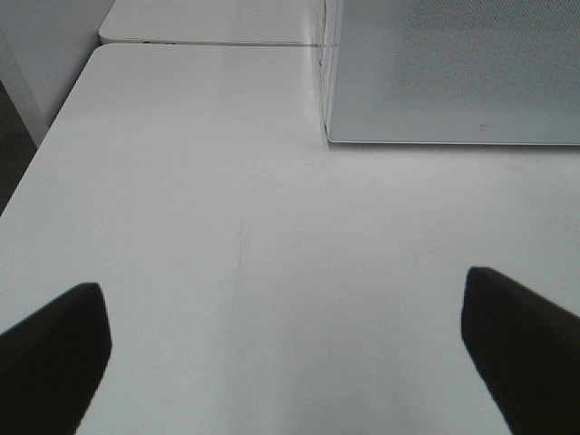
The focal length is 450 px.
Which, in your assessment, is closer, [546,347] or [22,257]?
[546,347]

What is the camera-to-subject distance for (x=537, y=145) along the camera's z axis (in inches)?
21.78

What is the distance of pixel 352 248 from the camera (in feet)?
1.481

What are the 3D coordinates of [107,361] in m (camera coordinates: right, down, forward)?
(-0.049, 0.044, 0.121)

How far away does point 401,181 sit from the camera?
514mm

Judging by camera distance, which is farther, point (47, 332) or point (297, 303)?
point (297, 303)

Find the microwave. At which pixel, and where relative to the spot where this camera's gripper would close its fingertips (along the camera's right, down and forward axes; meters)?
(452, 72), offset (0.172, -0.162, 0.350)

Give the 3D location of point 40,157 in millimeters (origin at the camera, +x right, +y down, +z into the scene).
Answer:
(-300, -49, 546)

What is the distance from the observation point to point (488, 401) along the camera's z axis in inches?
13.87

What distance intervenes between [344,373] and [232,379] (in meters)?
0.091

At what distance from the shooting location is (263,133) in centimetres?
57.6

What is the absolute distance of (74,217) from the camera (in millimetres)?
481

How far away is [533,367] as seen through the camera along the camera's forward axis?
93mm

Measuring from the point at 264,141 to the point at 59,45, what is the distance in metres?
0.332

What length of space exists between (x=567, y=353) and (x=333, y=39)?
16.71 inches

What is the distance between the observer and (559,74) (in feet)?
1.545

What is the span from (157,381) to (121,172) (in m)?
0.259

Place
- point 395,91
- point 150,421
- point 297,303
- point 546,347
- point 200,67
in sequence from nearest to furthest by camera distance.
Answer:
point 546,347 → point 150,421 → point 297,303 → point 395,91 → point 200,67
